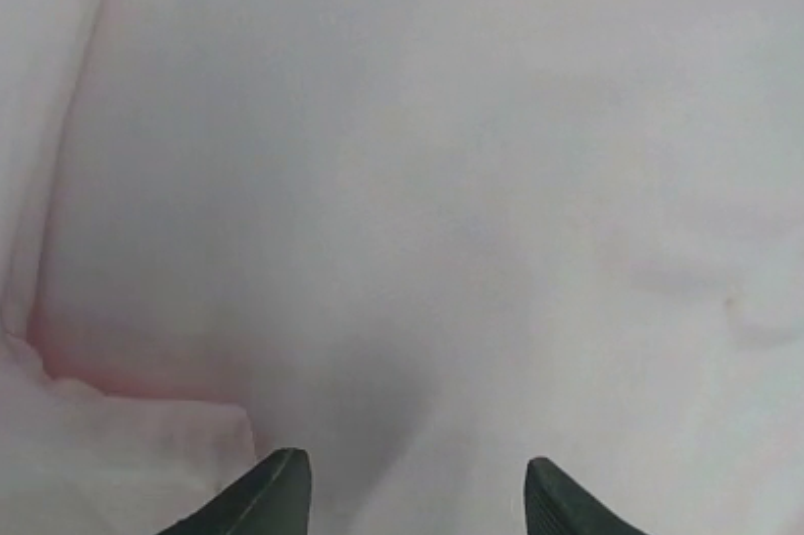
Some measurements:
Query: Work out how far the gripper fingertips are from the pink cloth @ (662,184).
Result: Around 3.3 inches
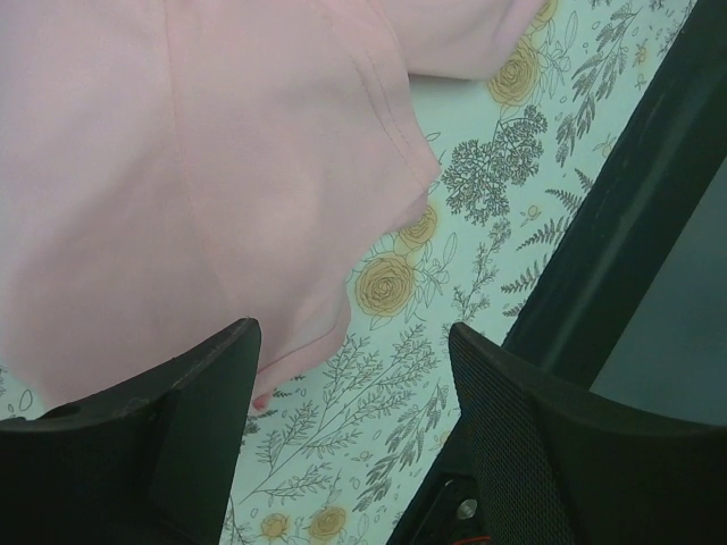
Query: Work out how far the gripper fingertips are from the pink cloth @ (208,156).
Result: Around 3.3 inches
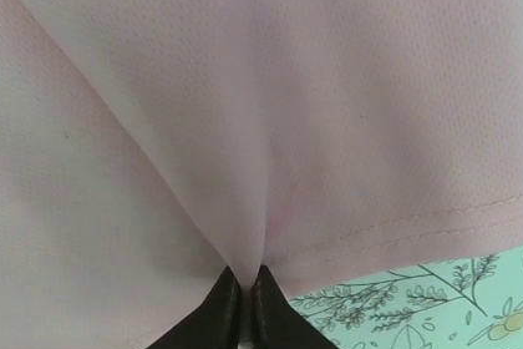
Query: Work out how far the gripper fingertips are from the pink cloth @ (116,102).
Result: Around 2.5 inches
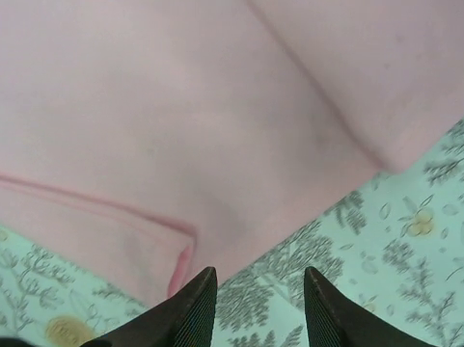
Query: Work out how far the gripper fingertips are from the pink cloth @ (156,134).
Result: Around 4.3 inches
